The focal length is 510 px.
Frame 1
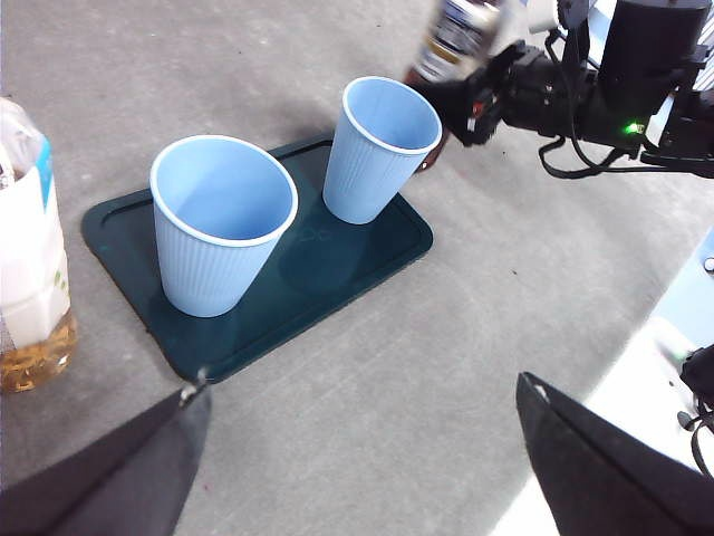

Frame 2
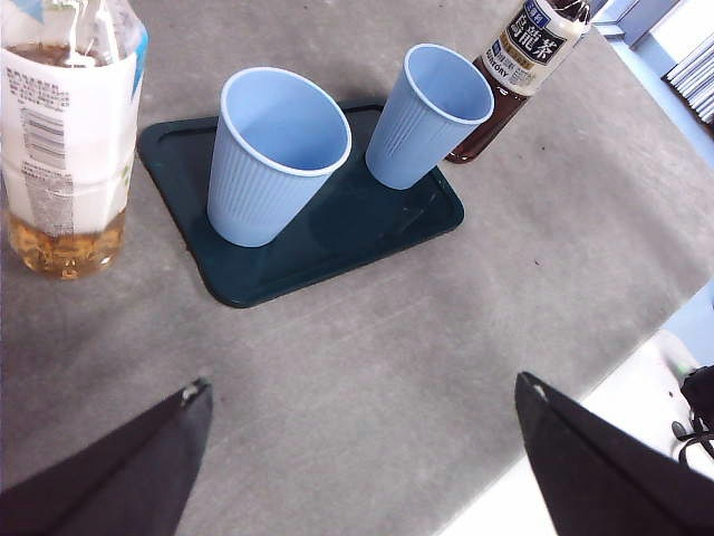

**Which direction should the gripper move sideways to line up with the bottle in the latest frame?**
right

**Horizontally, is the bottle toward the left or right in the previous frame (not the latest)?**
left

